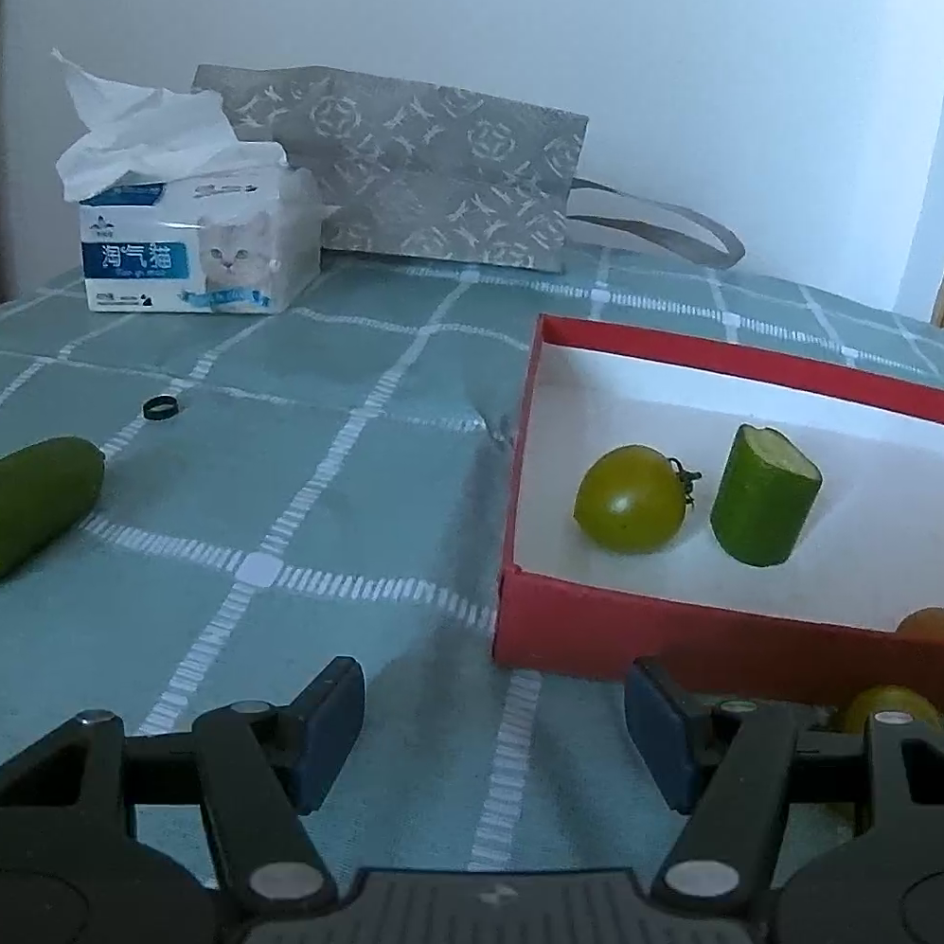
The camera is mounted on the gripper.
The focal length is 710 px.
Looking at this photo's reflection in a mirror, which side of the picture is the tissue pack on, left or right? right
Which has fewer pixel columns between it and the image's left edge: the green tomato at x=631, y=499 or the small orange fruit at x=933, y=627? the green tomato
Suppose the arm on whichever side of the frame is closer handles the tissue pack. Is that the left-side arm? yes
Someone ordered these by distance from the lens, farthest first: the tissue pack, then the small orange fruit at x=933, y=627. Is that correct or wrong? correct
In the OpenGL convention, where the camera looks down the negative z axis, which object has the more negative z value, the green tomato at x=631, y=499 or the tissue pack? the tissue pack
